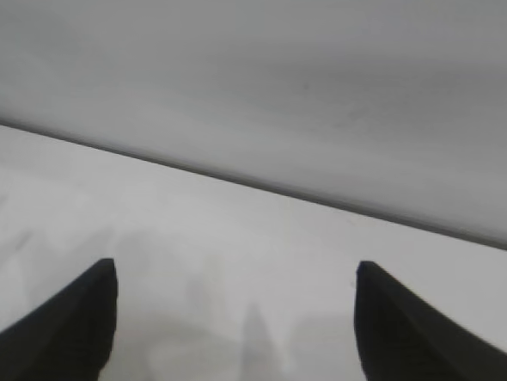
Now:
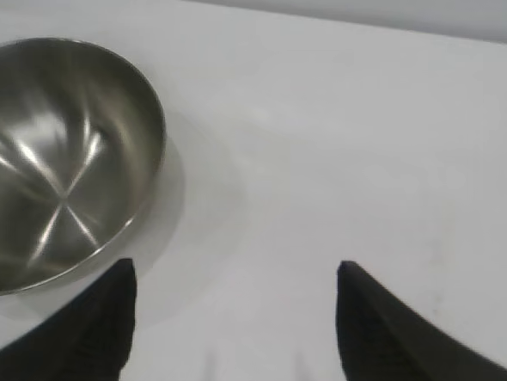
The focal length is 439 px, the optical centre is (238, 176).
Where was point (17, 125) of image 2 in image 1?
out of view
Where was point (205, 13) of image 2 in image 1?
[295, 248]
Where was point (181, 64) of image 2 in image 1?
[252, 349]
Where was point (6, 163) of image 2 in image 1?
out of view
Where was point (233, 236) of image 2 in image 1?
out of view
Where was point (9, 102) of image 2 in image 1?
out of view
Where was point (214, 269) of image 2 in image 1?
out of view
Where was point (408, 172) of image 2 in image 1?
out of view
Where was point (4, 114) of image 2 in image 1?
out of view
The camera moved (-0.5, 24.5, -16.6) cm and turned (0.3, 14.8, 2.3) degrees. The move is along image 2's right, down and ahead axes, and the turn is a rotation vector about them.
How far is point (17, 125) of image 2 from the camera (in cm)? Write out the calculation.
Same point in image 1: out of view, so can't triangulate
Depth ≈ 40.8 cm
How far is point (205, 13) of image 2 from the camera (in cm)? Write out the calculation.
Same point in image 1: (295, 248)
Lens distortion: small
With the camera's turn undone = (295, 248) rotated by (-0.3, -14.8, -2.3) degrees = (184, 250)
Disparity in y = 250 − 13 = 237 px
Pixels from centre = 250 − 176 = 74 px
Depth = (focal length × move down − pixels from centre × move ahead) ÷ disparity = (439 × 24.5 − 74 × (-16.6)) ÷ 237 = (10755.5 − (-1228.4)) ÷ 237 = 11983.9 ÷ 237 = 50.6 cm
